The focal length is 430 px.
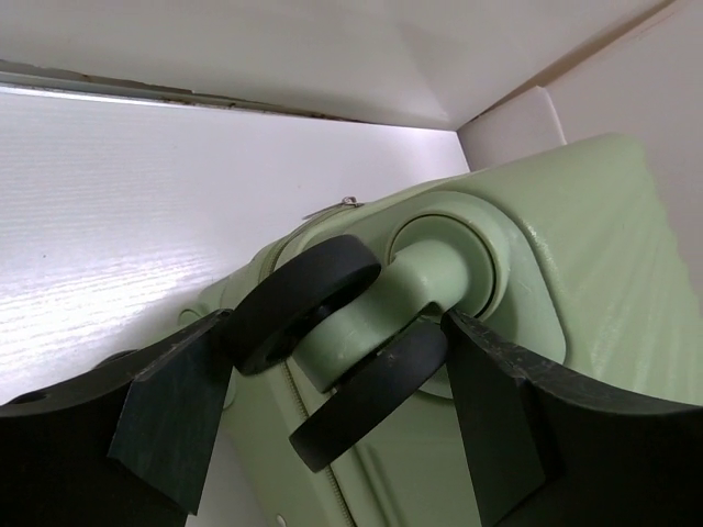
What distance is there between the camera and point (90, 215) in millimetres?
273

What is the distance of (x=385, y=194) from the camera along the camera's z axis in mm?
520

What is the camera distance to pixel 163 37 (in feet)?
0.95

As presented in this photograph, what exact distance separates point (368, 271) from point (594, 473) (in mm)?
69

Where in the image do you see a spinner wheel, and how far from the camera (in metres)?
(328,331), 0.108 metres

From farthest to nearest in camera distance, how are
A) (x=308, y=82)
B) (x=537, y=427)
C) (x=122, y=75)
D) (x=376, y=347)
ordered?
(x=308, y=82) → (x=122, y=75) → (x=376, y=347) → (x=537, y=427)

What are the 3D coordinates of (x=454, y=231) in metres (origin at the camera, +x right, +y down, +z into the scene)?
(0.032, -0.012, 0.137)

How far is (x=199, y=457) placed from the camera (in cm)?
11.5

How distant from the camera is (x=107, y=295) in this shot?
268 millimetres

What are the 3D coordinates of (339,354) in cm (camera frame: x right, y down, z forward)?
(-0.4, 2.1, 10.6)

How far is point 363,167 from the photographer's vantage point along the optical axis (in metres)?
0.50

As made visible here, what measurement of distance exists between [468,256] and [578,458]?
0.08 m

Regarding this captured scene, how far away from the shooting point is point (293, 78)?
40.0cm

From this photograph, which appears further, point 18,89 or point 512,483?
point 18,89

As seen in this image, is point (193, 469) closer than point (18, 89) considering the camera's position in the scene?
Yes

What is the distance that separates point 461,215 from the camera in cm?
13.6

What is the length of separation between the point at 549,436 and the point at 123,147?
0.32 meters

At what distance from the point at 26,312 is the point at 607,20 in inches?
26.59
